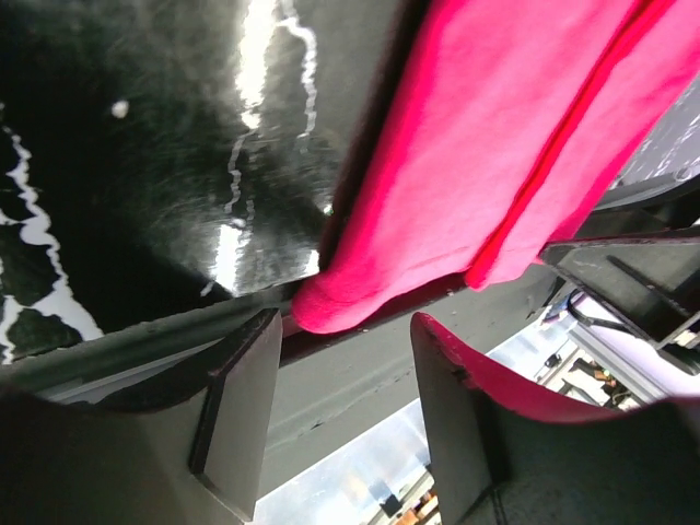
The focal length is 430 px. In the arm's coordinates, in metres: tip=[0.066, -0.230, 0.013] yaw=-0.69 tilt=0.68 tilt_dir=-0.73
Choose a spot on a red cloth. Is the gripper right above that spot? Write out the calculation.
Red cloth: pixel (526, 101)
Where the gripper would land: (342, 318)
Gap right in the picture ≈ 0.073 m
Gap up in the picture ≈ 0.058 m
Picture right, in the arm's axes = (cos(yaw), sin(yaw)) = (cos(-0.69), sin(-0.69)) = (0.771, -0.637)
Picture up, in the arm's axes = (-sin(yaw), cos(yaw)) = (0.637, 0.771)
Move = gap right × picture right + gap up × picture up = 0.073 × (0.771, -0.637) + 0.058 × (0.637, 0.771) = (0.093, -0.002) m
Goal = tip + move = (0.066, -0.230) + (0.093, -0.002) = (0.159, -0.232) m
Length of the move = √(0.093² + (-0.002)²) = 0.093 m
Lined up (within 0.02 m)? 0.093 ≥ 0.02, so no
